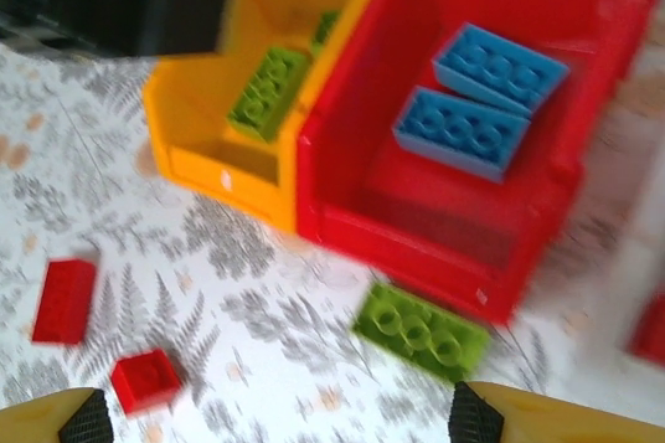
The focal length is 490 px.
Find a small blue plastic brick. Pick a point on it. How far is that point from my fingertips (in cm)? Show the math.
Where the fingertips would meet: at (280, 407), depth ≈ 9.3 cm
Small blue plastic brick: at (482, 65), depth ≈ 27.4 cm
Forward = object depth - fingertip depth = 27.4 - 9.3 = 18.1 cm
Right of the fingertips ≈ 11.7 cm
Down from the fingertips ≈ -12.5 cm
Total distance = √(forward² + right² + down²) = √(18.1² + 11.7² + (-12.5)²) = 24.9 cm
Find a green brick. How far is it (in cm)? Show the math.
Position in the image: (426, 335)
Opposite edges: (362, 306), (479, 361)
Span in the image = √((479 - 362)² + (361 - 306)²) = 129 px
Real span ≈ 6.2 cm
Depth = focal length · real span / span in the image = 490 · 6.2 / 129 = 23.6 cm
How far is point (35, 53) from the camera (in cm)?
20.6
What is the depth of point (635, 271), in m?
0.164
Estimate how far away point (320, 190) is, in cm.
26.2
